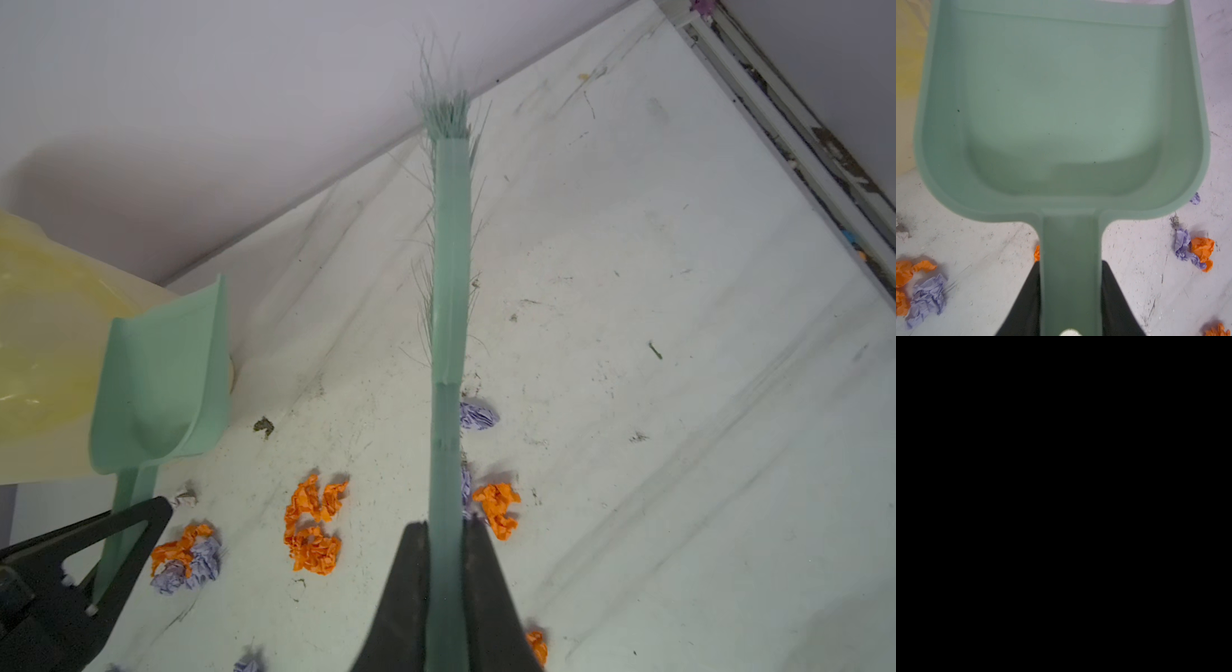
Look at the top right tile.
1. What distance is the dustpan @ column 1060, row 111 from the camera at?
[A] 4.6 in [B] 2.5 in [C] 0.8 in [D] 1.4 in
A
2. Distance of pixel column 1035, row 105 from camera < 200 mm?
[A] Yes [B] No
A
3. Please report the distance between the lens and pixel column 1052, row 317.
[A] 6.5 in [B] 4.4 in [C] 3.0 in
C
